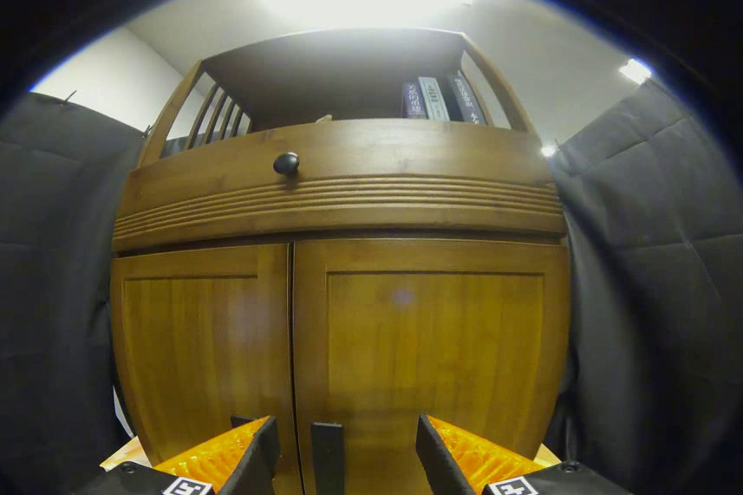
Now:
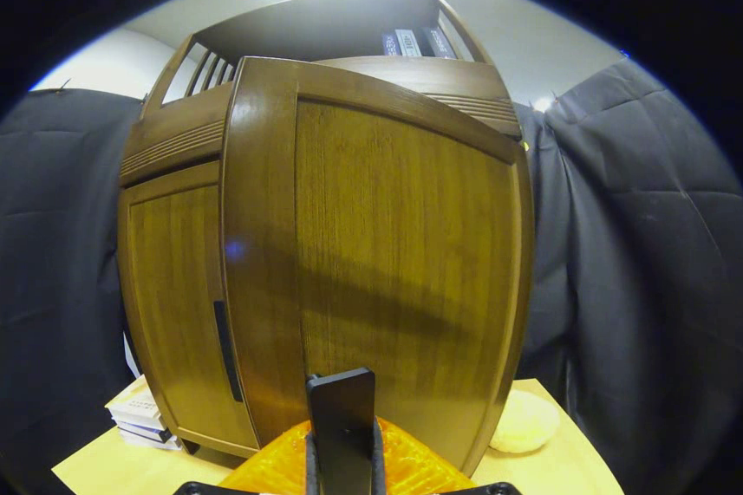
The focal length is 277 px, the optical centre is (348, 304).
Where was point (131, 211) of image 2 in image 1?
[125, 286]
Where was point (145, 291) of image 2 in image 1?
[144, 379]
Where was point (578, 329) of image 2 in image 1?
[578, 387]
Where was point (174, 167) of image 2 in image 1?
[176, 244]
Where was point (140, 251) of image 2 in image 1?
[137, 335]
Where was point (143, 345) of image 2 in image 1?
[143, 429]
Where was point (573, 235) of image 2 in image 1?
[571, 293]
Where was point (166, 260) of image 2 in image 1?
[169, 353]
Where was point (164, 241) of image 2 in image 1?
[165, 331]
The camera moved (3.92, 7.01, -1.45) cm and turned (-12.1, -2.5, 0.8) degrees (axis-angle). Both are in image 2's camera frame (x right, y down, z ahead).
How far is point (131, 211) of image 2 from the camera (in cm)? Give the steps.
Match in image 1: (125, 286)
Lens distortion: too large to triangulate
Estimated depth: about 27.4 cm
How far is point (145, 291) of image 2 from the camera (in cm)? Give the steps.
Match in image 1: (144, 379)
Lens distortion: too large to triangulate
Estimated depth: about 30.7 cm
